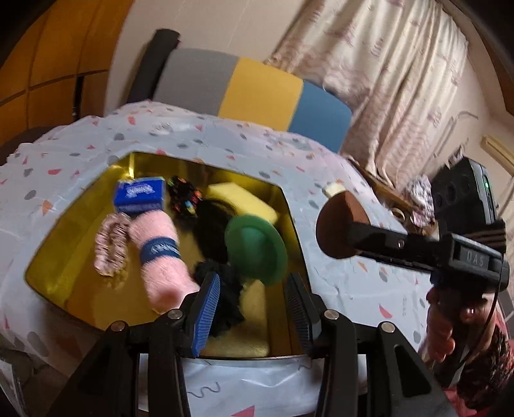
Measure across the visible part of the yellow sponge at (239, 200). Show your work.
True size ≈ 10.8 cm
Edges: (211, 185), (276, 221)
Size in pixels = √((276 − 211)² + (221 − 185)²) = 74 px
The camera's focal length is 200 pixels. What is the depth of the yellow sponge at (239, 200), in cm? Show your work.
Depth = focal length × true size / size in pixels = 200 × 10.8 / 74 = 29.2 cm
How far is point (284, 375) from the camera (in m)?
0.16
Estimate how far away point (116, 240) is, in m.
0.19
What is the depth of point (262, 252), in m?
0.18
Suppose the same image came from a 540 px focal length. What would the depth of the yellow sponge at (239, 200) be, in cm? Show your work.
Depth = focal length × true size / size in pixels = 540 × 10.8 / 74 = 78.8 cm
